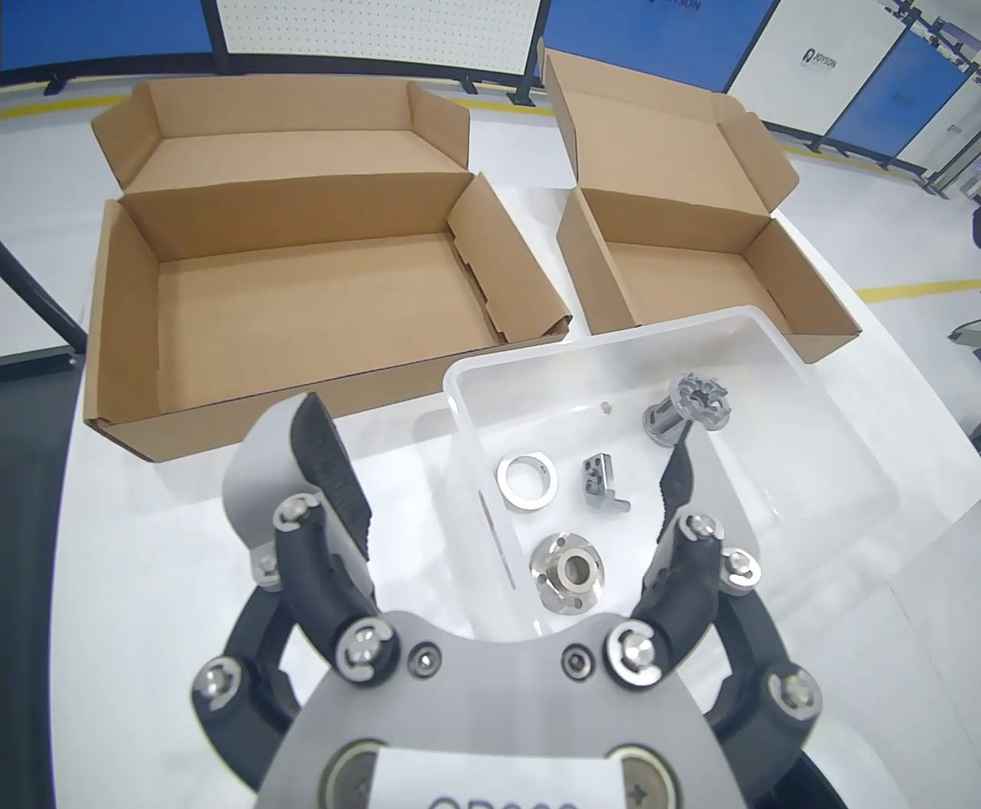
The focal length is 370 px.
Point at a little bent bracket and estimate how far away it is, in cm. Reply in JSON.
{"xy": [602, 483], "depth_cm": 29.0}
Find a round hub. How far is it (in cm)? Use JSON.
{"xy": [567, 571], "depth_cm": 26.3}
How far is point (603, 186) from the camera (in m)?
0.414
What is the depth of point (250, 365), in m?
0.303
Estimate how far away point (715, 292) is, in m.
0.472
